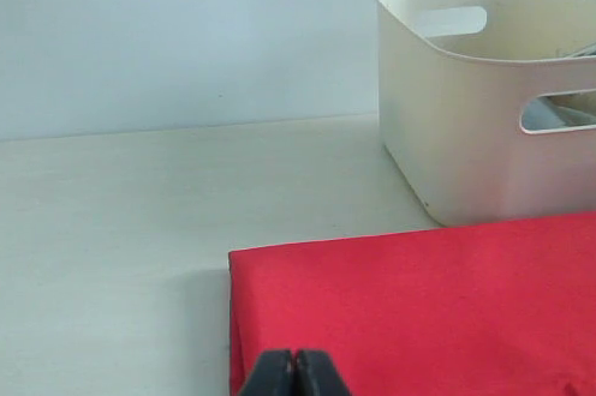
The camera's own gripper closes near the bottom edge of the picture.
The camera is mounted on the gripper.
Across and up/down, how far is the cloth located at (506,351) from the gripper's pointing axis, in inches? 5 in to the right; 5 in down
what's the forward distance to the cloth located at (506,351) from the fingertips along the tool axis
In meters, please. 0.21 m
